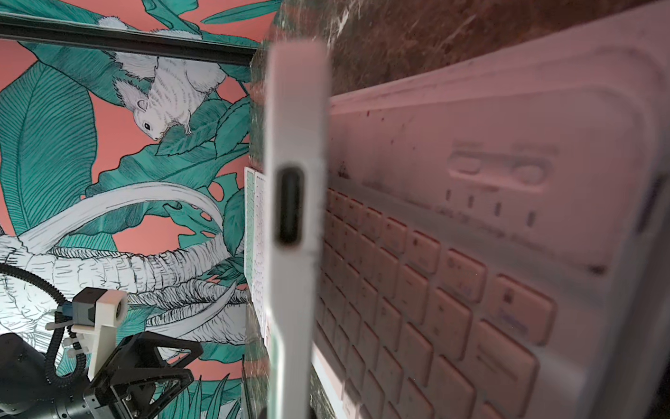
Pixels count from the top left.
i need the depth for the surface at (x=39, y=252)
Round it.
Answer: Approximately 62 centimetres.
Nearer to camera: the surface at (x=513, y=18), or the surface at (x=216, y=37)?
Answer: The surface at (x=513, y=18).
What depth would a depth sensor at the camera report for the surface at (x=84, y=88)? Round it.
Answer: The depth is 62 centimetres.
What's the distance to the surface at (x=61, y=283) from the camera position? Round it.
Answer: About 64 centimetres.
Of the surface at (x=226, y=126) and the surface at (x=405, y=25), which is a longer way from the camera?
Answer: It would be the surface at (x=226, y=126).
How far is the surface at (x=513, y=18) to the surface at (x=405, y=25)? Round it.
Answer: Around 6 centimetres, point to point.
If you measured straight from the surface at (x=216, y=37) to the surface at (x=61, y=283) with a ruler, what would you get? Round it.
Answer: About 62 centimetres, straight-line.
